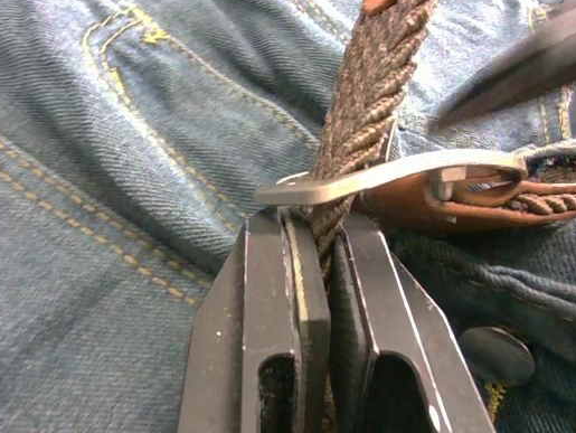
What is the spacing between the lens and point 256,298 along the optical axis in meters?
0.062

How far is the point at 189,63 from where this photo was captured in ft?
0.457

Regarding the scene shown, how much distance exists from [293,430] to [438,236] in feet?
0.181

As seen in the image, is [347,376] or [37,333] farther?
[37,333]

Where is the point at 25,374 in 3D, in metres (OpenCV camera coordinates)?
(-0.052, 0.031, 0.084)

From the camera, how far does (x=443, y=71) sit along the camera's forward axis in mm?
181

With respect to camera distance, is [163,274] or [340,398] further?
[163,274]

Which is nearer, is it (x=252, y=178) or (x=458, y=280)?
(x=458, y=280)

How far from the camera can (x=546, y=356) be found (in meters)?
0.088

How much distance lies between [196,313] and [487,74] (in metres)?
0.085

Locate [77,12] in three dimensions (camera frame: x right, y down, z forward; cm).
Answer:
(-6.7, -6.5, 13.6)

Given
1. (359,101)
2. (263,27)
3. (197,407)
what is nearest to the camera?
(197,407)

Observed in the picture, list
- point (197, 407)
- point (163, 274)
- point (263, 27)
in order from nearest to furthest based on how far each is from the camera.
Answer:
point (197, 407)
point (163, 274)
point (263, 27)

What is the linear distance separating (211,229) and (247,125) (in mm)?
38

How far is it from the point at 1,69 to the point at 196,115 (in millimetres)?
56

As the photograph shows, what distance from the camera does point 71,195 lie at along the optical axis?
0.349ft

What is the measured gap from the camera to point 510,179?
0.282 feet

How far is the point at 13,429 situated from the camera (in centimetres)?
7.8

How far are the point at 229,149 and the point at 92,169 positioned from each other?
36mm

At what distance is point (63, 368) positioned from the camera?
0.087 m

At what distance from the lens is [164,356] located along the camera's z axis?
9.2cm

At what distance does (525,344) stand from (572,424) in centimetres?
1.6

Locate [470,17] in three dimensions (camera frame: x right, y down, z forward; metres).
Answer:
(0.091, -0.100, 0.220)
